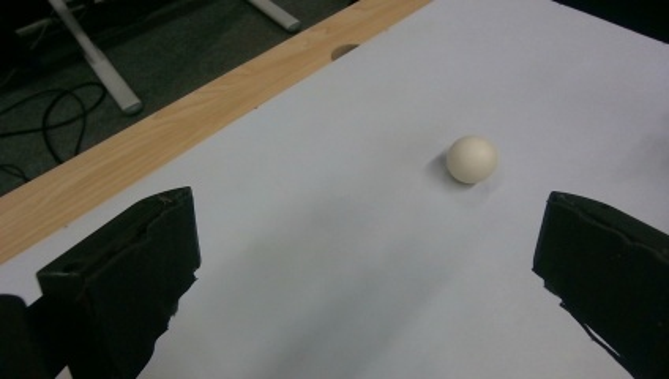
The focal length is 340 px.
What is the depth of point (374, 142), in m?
0.326
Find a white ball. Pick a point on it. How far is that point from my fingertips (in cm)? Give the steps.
Where the fingertips would meet: pixel (363, 212), depth: about 11.4 cm
White ball: pixel (472, 152), depth: about 27.1 cm
Ahead = object depth - fingertip depth = 27.1 - 11.4 = 15.7 cm
Right of the fingertips: about 10.0 cm
Down from the fingertips: about -3.8 cm
Straight-line distance = sqrt(ahead^2 + right^2 + down^2) = sqrt(15.7^2 + 10.0^2 + (-3.8)^2) = 19.0 cm
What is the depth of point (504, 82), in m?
0.367
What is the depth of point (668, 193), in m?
0.287
